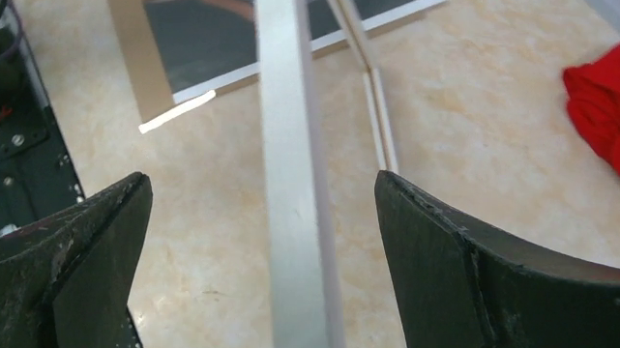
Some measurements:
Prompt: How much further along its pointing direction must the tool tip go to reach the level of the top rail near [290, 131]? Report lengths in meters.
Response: 0.031

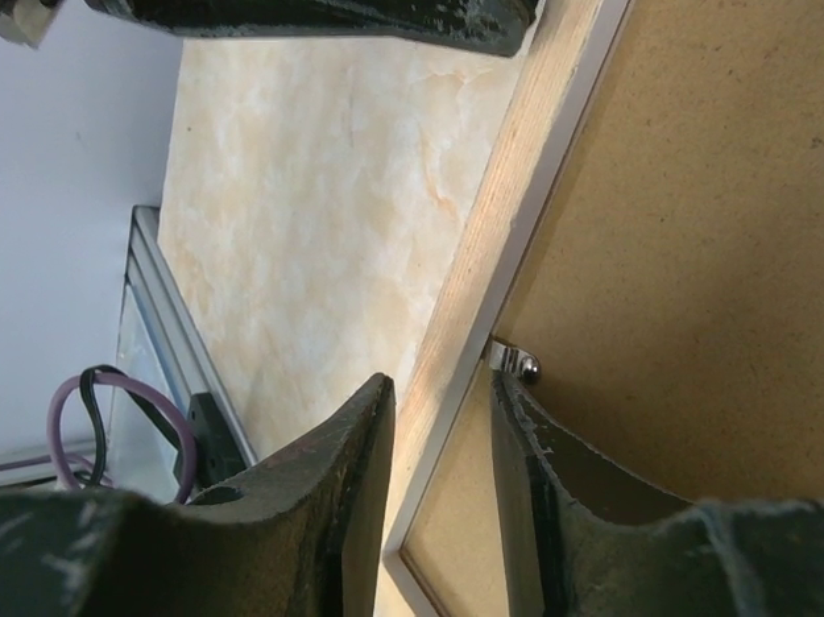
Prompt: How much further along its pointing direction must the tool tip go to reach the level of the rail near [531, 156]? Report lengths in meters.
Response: 0.029

